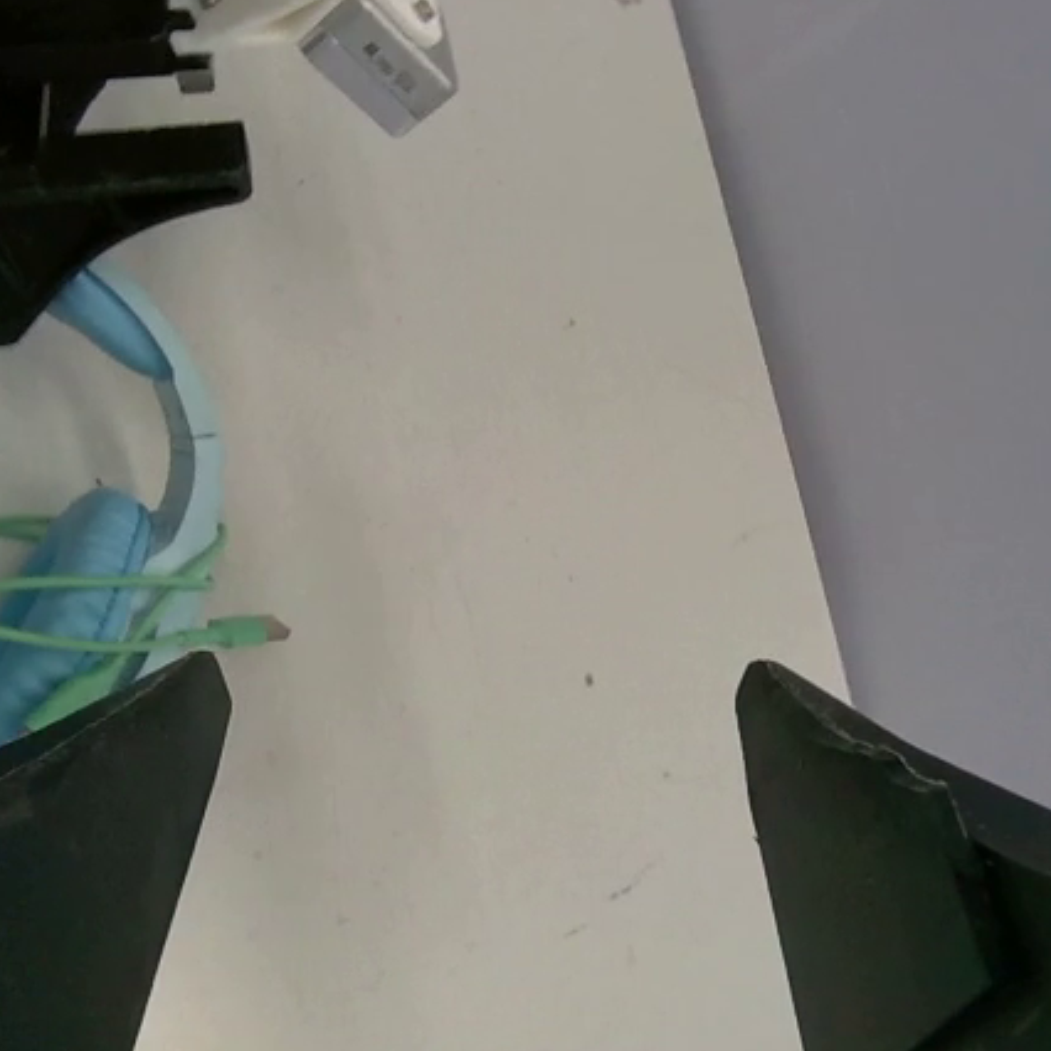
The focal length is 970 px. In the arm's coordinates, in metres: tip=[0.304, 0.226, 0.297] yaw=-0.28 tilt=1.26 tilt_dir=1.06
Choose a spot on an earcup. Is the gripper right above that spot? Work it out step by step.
Earcup: pixel (102, 539)
Where the gripper would land: (70, 788)
Error right in the picture ≈ -0.018 m (as if seen from straight overhead; perspective puts the point's pixel right of the landing spot)
Error up in the picture ≈ 0.074 m
Picture right, in the arm's axes = (cos(yaw), sin(yaw)) = (cos(-0.28), sin(-0.28)) = (0.961, -0.276)
Picture up, in the arm's axes = (-sin(yaw), cos(yaw)) = (0.276, 0.961)
Move = error right * picture right + error up * picture up = -0.018 * (0.961, -0.276) + 0.074 * (0.276, 0.961) = (0.003, 0.076) m
Target = tip + move = (0.304, 0.226) + (0.003, 0.076) = (0.307, 0.302) m
Length of the move = sqrt(0.003^2 + 0.076^2) = 0.076 m
Lined up (within 0.02 m)? 0.076 >= 0.02, so no
